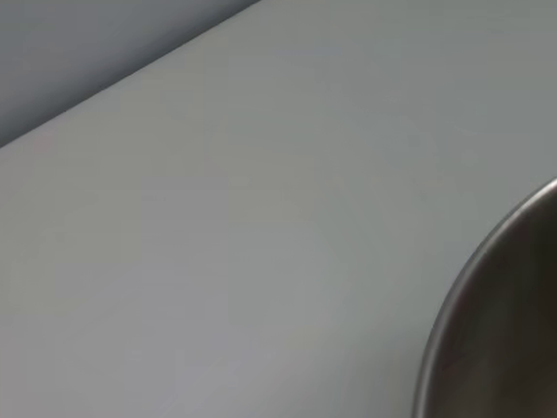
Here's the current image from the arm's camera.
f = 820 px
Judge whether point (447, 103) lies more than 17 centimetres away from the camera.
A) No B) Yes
B
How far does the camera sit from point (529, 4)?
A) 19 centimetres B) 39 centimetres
B
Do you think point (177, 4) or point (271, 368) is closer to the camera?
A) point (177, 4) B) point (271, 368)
B
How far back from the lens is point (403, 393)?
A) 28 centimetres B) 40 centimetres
A
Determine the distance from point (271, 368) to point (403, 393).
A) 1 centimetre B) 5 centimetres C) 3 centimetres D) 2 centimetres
B
